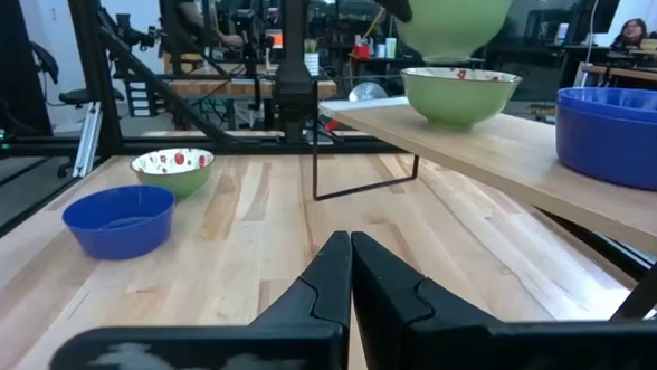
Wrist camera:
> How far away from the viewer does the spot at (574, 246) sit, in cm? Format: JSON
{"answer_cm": 45.1}
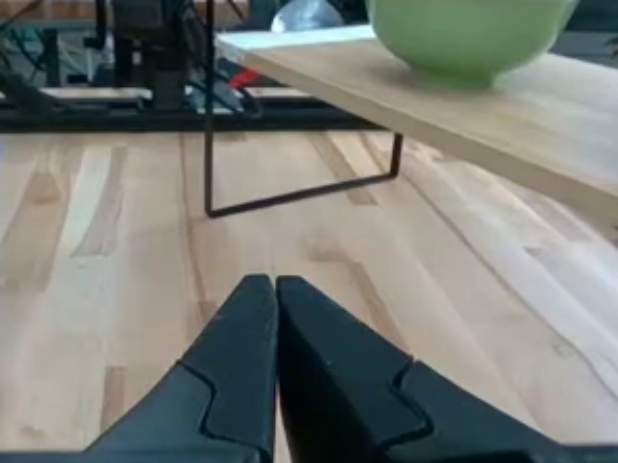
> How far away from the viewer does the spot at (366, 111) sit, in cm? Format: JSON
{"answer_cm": 36.8}
